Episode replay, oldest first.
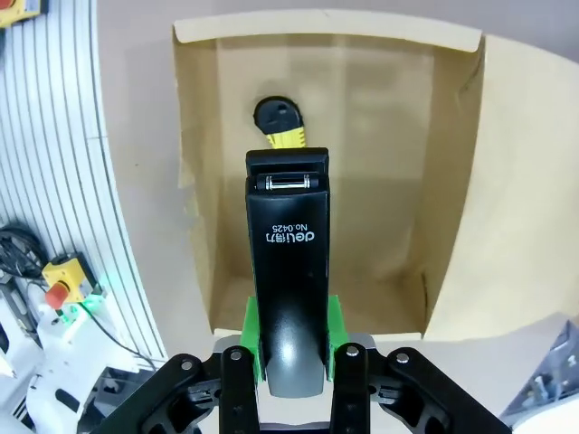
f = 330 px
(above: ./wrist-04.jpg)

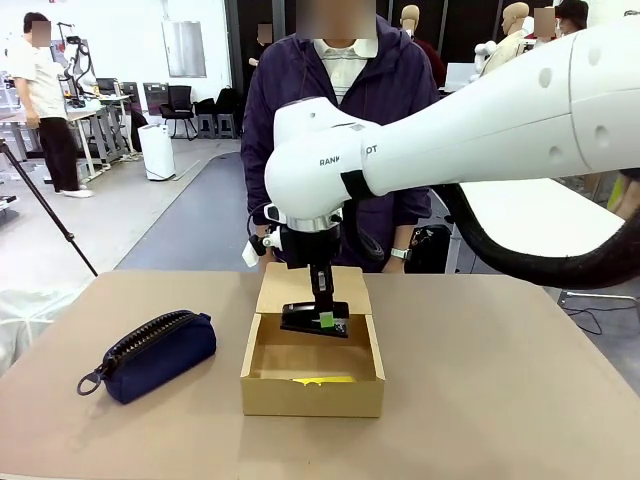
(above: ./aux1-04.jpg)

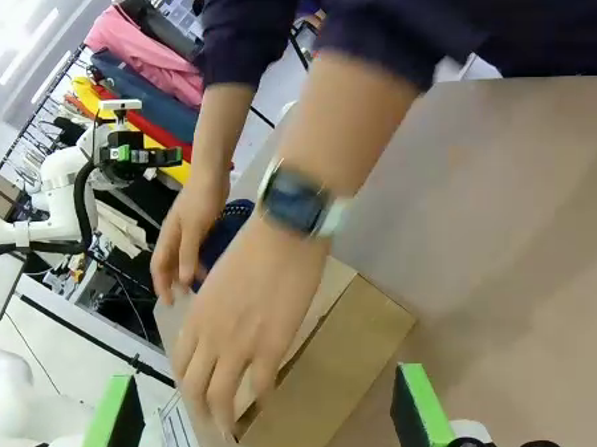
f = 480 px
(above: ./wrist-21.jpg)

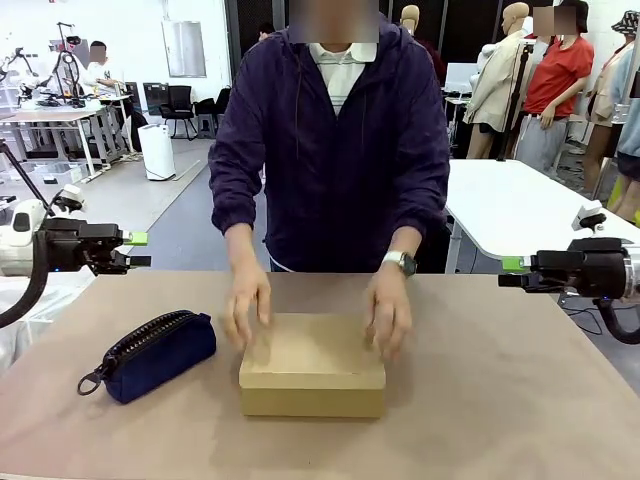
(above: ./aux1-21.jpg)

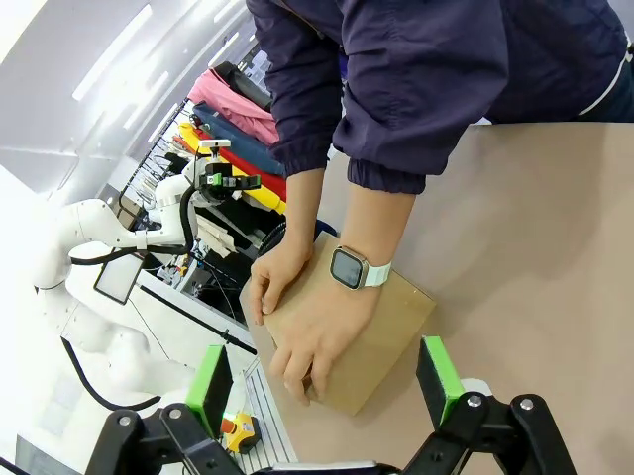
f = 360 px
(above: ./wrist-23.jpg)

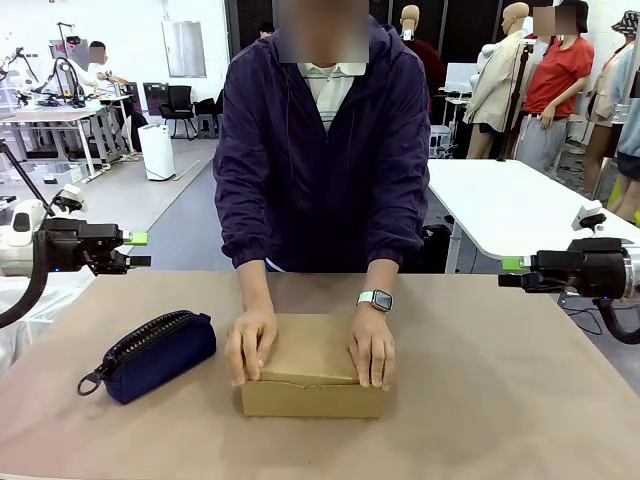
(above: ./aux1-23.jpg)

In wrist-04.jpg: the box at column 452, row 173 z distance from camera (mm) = 213
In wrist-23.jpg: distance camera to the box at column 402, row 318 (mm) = 408
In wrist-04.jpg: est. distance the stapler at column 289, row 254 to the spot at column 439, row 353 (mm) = 370
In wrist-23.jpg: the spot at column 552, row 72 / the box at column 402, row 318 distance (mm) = 364
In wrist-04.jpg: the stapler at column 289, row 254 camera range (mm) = 112
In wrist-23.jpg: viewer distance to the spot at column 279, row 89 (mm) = 584
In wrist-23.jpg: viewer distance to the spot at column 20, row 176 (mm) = 2335
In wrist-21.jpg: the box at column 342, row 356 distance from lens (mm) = 403
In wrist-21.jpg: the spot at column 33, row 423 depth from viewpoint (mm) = 722
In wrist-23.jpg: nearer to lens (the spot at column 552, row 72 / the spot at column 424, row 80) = spot at column 424, row 80
